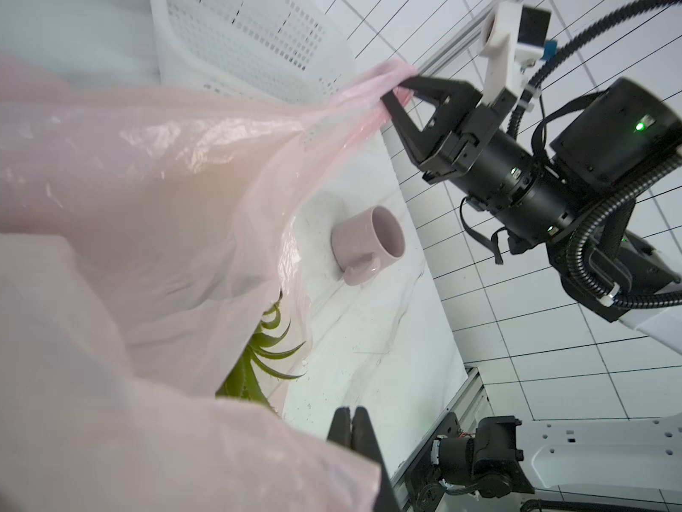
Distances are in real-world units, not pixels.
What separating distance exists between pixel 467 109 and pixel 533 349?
23.80 inches

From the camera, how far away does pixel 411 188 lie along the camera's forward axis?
81.8cm

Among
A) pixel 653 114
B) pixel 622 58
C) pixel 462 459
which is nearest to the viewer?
pixel 653 114

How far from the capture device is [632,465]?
312 millimetres

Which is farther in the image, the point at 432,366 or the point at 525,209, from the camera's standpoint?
the point at 432,366

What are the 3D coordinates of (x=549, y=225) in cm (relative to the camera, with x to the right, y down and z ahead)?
(18.1, -2.5, 24.7)

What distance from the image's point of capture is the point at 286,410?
1.071 feet

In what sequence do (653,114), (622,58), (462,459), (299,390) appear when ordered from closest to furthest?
1. (653,114)
2. (299,390)
3. (462,459)
4. (622,58)

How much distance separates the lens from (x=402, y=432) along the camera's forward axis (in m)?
0.456

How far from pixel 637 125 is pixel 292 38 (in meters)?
0.516

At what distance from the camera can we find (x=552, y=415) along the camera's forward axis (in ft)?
2.027

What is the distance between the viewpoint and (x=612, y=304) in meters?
0.236

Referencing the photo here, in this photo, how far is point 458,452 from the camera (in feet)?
1.469

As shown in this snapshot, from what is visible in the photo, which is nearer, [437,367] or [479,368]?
[437,367]

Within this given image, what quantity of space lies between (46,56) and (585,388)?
932 millimetres

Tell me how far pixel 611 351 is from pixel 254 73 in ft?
2.674

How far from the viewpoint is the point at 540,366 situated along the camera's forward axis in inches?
24.78

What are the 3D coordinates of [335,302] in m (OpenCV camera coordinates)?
(-0.007, 0.068, 0.445)

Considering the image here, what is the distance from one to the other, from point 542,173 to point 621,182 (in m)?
0.052

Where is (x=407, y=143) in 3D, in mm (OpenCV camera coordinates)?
(60, -93, 255)

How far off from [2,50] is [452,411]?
0.756 meters

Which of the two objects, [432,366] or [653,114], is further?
[432,366]

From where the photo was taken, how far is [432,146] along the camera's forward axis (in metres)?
0.241
